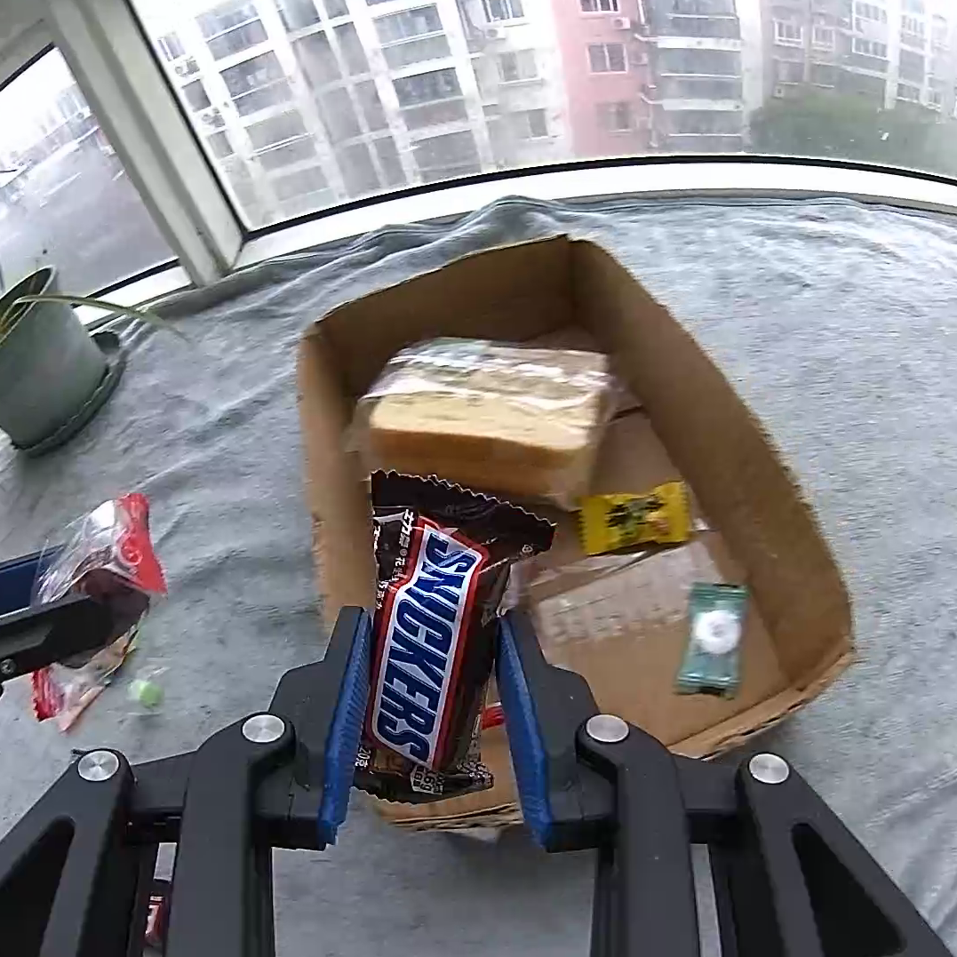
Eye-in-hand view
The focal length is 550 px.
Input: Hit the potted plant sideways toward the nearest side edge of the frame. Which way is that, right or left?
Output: left
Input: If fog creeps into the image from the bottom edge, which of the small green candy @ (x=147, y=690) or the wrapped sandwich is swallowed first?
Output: the small green candy
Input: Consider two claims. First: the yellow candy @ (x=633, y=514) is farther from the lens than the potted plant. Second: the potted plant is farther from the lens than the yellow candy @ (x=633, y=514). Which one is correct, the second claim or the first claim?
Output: the second claim
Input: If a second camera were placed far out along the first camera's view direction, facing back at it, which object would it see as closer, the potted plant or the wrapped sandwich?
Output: the potted plant
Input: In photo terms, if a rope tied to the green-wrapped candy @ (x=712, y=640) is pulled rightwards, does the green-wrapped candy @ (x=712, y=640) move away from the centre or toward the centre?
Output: away from the centre
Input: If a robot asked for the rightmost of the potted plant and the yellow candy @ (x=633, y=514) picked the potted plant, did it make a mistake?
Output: yes
